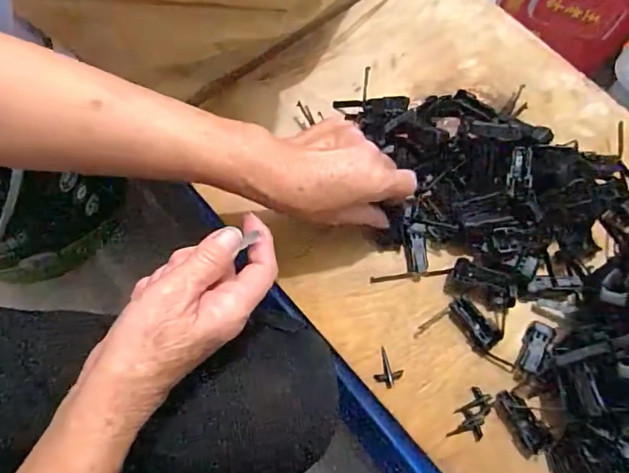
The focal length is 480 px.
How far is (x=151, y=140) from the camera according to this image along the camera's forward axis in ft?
1.009

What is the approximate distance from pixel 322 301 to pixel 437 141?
18.0cm

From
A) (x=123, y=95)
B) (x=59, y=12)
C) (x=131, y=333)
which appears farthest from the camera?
(x=59, y=12)

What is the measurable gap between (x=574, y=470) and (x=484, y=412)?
74mm

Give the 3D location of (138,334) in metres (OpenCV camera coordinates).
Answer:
(-0.092, 0.051, 0.250)

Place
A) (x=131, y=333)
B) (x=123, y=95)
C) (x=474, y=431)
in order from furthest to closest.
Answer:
(x=474, y=431), (x=123, y=95), (x=131, y=333)

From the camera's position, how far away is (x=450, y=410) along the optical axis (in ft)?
1.273

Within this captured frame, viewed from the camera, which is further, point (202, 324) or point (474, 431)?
point (474, 431)

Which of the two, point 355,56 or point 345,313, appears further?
point 355,56

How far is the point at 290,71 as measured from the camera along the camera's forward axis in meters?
0.501

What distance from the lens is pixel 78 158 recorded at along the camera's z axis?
0.298 m

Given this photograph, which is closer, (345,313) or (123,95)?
(123,95)

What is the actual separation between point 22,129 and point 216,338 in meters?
0.166

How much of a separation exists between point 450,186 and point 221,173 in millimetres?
212

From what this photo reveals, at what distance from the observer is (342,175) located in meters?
0.351

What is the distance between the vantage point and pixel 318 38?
0.514 m

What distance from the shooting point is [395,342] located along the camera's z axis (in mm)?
408

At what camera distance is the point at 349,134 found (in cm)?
36.4

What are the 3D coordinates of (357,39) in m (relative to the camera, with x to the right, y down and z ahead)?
(0.047, -0.216, 0.522)

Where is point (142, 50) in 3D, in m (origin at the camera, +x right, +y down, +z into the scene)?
(-0.170, -0.182, 0.469)

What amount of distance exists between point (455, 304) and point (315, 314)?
0.123 meters

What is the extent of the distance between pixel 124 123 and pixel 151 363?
0.150m

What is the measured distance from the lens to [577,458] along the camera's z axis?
36.3 cm
